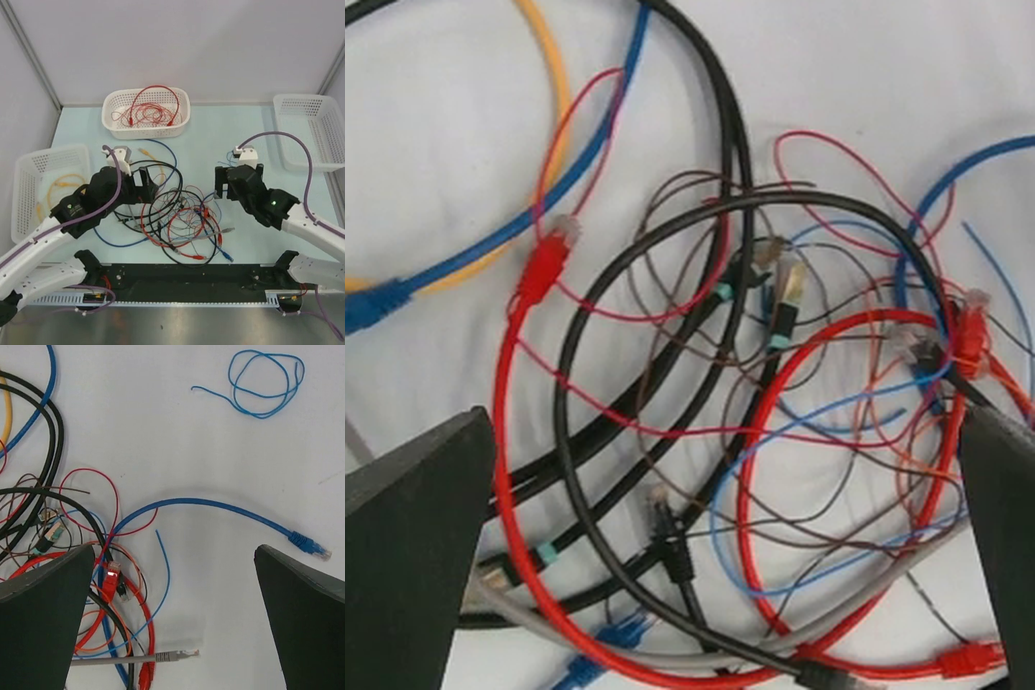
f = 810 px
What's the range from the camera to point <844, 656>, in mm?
Roughly 371 mm from the viewpoint.
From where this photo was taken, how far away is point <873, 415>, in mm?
387 mm or so.
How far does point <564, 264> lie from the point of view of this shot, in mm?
341 mm from the camera.
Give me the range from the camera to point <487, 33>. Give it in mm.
Point <487, 33> sits about 355 mm away.
